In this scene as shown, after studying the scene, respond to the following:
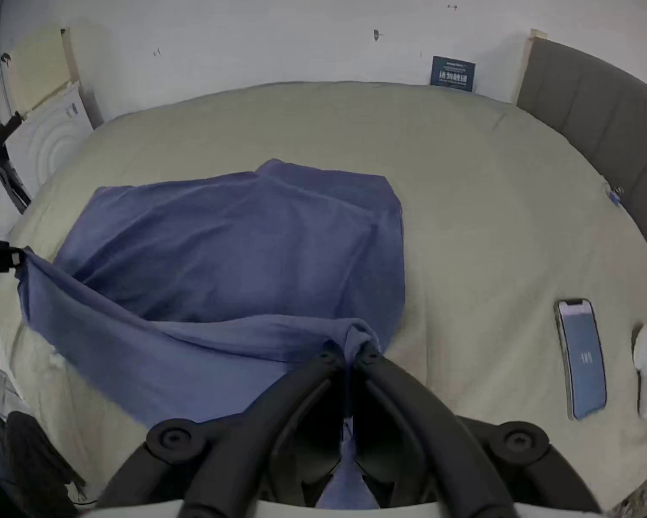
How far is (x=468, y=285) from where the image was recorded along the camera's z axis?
0.23m

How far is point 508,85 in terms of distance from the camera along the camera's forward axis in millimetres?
611

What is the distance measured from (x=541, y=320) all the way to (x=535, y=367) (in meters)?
0.06

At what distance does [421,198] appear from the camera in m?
0.31

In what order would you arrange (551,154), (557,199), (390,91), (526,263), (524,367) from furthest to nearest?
(390,91) > (551,154) > (557,199) > (526,263) > (524,367)

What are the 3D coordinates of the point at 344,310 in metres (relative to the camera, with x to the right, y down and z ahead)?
(0.018, 0.045, 0.210)

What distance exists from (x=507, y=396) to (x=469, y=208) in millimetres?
245

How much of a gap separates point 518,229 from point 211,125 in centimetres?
70.5

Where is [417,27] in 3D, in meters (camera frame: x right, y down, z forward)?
(0.311, -0.817, 0.547)

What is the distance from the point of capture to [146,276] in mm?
239

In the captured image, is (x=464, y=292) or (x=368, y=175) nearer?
(x=464, y=292)

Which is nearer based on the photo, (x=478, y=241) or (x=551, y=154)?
(x=478, y=241)

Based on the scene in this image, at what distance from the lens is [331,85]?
0.70 metres

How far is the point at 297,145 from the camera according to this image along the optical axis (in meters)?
0.42

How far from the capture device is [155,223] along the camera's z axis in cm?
27.4

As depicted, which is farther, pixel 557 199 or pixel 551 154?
pixel 551 154

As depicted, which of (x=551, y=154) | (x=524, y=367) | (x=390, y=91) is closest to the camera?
(x=524, y=367)

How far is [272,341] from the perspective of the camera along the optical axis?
0.558 feet

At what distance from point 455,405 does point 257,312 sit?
19.6 centimetres

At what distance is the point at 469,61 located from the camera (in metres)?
0.60

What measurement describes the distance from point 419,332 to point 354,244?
0.352ft

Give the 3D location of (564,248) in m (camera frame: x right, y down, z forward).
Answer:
(0.338, -0.005, 0.228)

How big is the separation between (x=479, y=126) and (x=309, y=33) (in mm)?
696
